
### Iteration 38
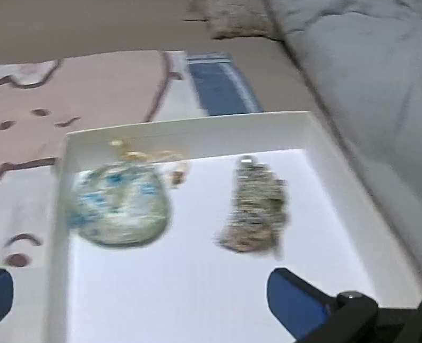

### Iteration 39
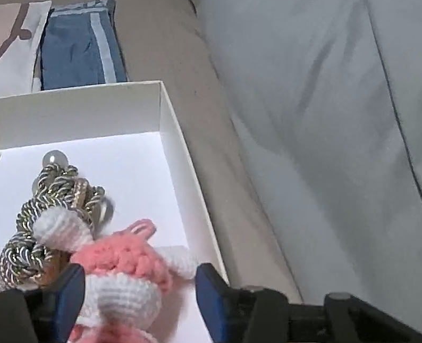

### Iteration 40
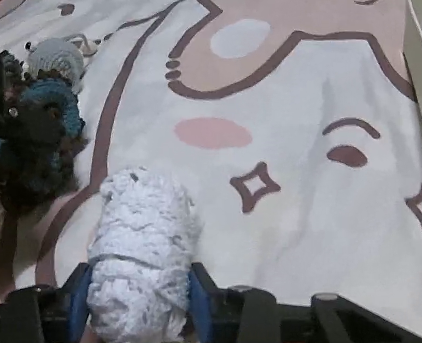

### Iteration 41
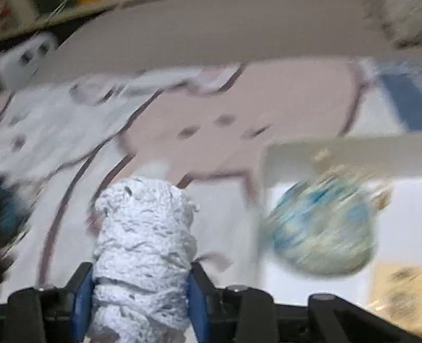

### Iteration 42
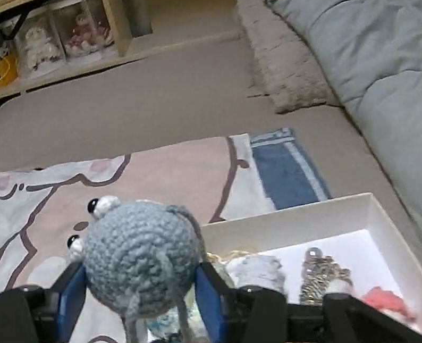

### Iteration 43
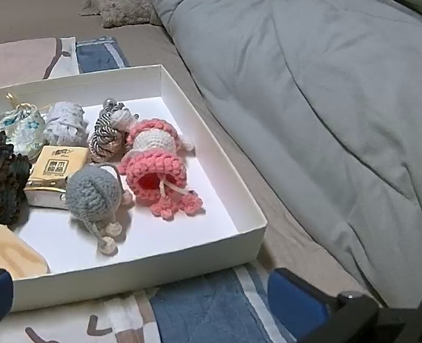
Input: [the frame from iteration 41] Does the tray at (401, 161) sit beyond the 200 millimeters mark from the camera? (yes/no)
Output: yes
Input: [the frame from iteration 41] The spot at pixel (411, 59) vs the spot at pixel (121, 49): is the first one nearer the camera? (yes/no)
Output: yes
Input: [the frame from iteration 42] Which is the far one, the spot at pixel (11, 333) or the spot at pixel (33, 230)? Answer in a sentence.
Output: When the spot at pixel (11, 333) and the spot at pixel (33, 230) are compared by camera distance, the farther is the spot at pixel (33, 230).
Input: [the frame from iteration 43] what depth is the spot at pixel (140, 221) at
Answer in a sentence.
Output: From the lens, the spot at pixel (140, 221) is about 379 millimeters away.
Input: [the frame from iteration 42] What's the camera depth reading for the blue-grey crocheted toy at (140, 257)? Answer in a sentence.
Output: The blue-grey crocheted toy at (140, 257) lies at roughly 119 millimeters from the camera.
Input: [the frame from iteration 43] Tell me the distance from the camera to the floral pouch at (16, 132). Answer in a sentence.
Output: The floral pouch at (16, 132) is at a depth of 427 millimeters.
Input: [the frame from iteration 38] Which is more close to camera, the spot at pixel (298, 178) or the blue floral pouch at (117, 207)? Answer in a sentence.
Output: Of the spot at pixel (298, 178) and the blue floral pouch at (117, 207), the one in front from the camera's view is the blue floral pouch at (117, 207).
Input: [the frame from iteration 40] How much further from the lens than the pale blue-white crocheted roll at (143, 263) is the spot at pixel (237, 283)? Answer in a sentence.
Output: Seen from the camera, the spot at pixel (237, 283) lies further off than the pale blue-white crocheted roll at (143, 263) by about 58 millimeters.
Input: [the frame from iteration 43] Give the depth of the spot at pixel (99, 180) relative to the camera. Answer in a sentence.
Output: From where the picture was taken, the spot at pixel (99, 180) is about 335 millimeters away.
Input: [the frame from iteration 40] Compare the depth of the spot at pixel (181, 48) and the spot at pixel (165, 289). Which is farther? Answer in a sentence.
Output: Of the spot at pixel (181, 48) and the spot at pixel (165, 289), the one sitting further away is the spot at pixel (181, 48).
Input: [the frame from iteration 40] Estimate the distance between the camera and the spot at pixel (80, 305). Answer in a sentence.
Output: The spot at pixel (80, 305) is at a depth of 104 millimeters.
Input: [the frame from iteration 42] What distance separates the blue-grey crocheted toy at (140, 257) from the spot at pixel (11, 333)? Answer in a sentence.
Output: The blue-grey crocheted toy at (140, 257) and the spot at pixel (11, 333) sit about 56 millimeters from each other.
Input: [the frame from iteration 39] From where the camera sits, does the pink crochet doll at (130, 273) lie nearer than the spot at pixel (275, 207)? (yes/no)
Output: yes
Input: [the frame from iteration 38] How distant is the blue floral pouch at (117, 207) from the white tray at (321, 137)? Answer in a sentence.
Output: The distance of the white tray at (321, 137) from the blue floral pouch at (117, 207) is about 223 millimeters.
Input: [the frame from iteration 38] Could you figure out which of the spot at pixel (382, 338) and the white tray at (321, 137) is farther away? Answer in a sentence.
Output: Comparing the white tray at (321, 137) and the spot at pixel (382, 338), the more distant object is the white tray at (321, 137).
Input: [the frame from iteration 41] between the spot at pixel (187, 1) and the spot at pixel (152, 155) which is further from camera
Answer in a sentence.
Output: Of the two, the spot at pixel (187, 1) and the spot at pixel (152, 155), the farther is the spot at pixel (187, 1).
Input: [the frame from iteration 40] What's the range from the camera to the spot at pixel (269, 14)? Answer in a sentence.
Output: The photo places the spot at pixel (269, 14) at a depth of 346 millimeters.
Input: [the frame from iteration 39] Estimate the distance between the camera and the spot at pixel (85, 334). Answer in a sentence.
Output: The photo places the spot at pixel (85, 334) at a depth of 174 millimeters.
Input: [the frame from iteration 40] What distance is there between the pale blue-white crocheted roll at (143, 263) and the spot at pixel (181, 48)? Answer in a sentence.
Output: The direct distance between the pale blue-white crocheted roll at (143, 263) and the spot at pixel (181, 48) works out to 246 millimeters.
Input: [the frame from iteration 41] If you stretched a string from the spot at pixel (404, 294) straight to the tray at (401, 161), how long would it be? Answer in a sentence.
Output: Going straight from the spot at pixel (404, 294) to the tray at (401, 161) covers 156 millimeters.
